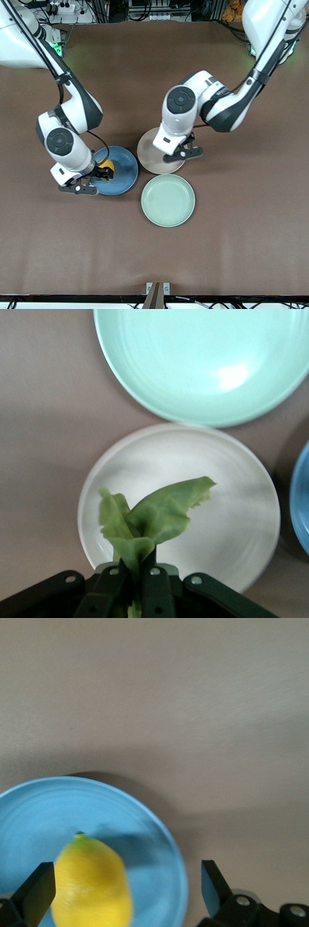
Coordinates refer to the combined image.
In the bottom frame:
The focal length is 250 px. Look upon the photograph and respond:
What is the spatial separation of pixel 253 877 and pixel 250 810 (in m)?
0.065

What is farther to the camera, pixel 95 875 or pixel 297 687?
pixel 297 687

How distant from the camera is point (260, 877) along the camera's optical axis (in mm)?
235

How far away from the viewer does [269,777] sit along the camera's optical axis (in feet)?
0.725

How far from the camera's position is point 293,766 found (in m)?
0.220

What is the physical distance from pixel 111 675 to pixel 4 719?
10.1cm

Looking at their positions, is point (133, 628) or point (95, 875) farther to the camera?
point (133, 628)

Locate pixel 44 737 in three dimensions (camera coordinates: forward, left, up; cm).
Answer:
(21.4, 9.7, 3.1)

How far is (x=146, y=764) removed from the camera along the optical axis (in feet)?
0.717

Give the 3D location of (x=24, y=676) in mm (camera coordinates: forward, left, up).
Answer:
(207, 111, 82)

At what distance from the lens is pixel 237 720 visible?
0.214 metres

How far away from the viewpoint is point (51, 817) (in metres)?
0.215

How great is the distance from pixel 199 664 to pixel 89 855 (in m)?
0.176

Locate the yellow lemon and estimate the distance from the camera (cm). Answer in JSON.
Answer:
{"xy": [91, 884], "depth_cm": 17.6}

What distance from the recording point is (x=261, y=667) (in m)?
0.207

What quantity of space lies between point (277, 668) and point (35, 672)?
0.202m

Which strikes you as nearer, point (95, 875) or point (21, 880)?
point (95, 875)

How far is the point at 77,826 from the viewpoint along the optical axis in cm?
21.8
